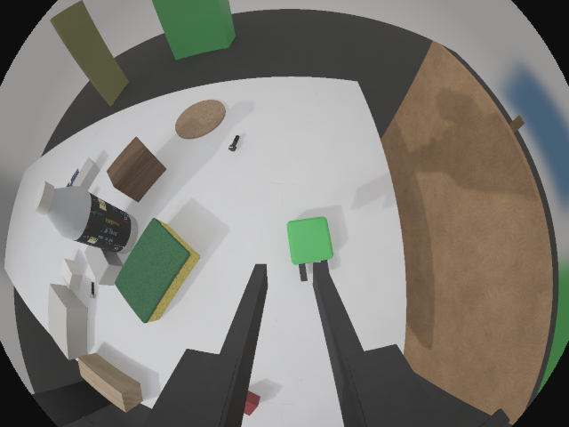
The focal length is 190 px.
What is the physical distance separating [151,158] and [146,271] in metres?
0.137

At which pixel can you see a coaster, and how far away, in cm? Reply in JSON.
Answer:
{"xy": [200, 119], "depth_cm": 25.6}

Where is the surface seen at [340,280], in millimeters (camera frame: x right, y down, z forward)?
(57, 69, 185)

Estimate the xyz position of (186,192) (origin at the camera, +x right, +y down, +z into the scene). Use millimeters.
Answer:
(-123, -26, 220)

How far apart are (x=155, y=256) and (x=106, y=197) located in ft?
0.608

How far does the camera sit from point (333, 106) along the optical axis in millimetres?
263

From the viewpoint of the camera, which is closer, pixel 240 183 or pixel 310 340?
pixel 310 340

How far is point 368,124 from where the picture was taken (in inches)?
9.89

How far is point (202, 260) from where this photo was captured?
7.64 inches

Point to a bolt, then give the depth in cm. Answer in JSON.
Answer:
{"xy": [235, 142], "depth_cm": 23.3}

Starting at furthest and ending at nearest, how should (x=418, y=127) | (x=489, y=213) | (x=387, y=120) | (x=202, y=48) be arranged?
(x=202, y=48) → (x=387, y=120) → (x=418, y=127) → (x=489, y=213)

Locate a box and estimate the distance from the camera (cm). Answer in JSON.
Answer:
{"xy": [103, 264], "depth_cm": 16.0}

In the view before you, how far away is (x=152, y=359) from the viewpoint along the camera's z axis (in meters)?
0.152

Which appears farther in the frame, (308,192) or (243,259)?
(308,192)

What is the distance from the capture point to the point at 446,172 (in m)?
0.232

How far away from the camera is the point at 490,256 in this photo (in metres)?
0.141

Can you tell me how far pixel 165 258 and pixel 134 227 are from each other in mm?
88

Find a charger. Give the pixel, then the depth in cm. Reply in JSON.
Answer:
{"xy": [309, 243], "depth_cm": 18.0}

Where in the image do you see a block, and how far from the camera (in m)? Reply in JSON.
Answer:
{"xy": [251, 403], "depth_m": 0.125}

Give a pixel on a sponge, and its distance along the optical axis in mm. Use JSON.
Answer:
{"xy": [155, 270], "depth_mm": 161}

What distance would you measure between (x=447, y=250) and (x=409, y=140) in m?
0.235

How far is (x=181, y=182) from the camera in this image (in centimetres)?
22.5

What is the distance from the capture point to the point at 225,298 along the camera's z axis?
0.594 feet
